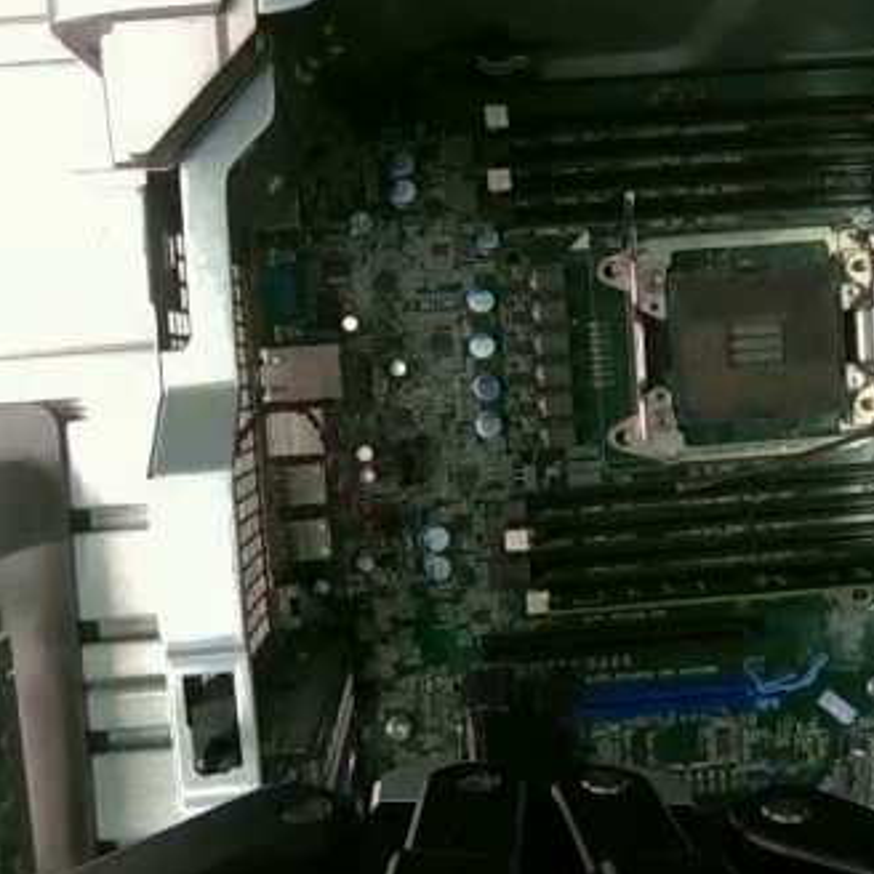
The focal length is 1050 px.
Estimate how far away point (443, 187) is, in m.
0.350
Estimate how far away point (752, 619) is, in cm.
35.6
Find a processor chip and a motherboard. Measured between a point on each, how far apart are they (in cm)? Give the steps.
Processor chip: pixel (752, 337), depth ≈ 35.2 cm
Motherboard: pixel (718, 414), depth ≈ 35.3 cm
Difference in the image plane ≈ 2.8 cm
Depth difference = 35.3 - 35.2 = 0.1 cm
Straight-line distance = sqrt(difference in the image plane^2 + depth difference^2) = sqrt(2.8^2 + 0.1^2) = 2.8 cm
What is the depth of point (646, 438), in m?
0.352
